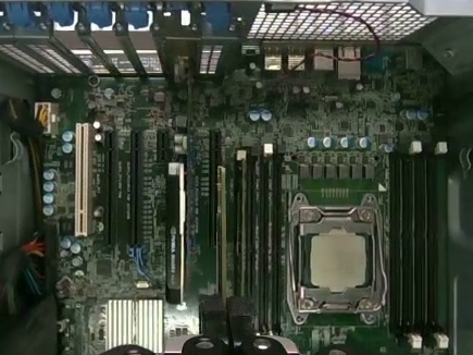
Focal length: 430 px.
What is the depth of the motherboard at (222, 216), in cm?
34.0
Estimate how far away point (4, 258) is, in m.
0.282
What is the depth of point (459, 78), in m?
0.324
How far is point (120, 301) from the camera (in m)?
0.331
